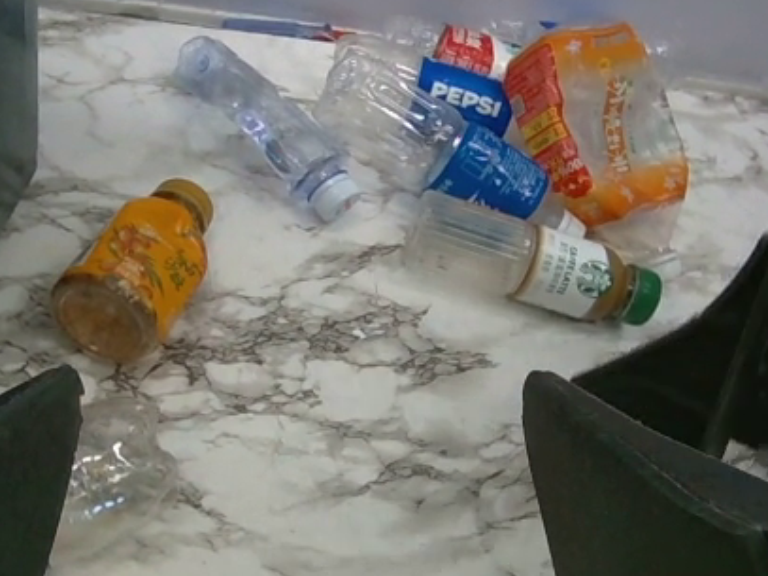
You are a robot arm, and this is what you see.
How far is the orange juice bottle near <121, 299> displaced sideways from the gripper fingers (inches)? Left 4.0 in
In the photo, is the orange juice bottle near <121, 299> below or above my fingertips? Above
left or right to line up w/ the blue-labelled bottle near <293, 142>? Left
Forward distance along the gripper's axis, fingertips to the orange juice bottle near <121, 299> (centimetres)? 15.7 cm
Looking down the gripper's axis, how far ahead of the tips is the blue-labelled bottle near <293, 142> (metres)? 0.321 m
